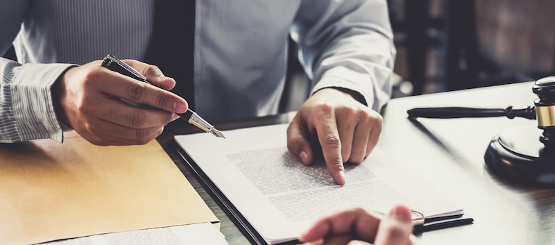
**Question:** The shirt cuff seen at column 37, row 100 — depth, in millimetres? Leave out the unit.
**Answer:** 898

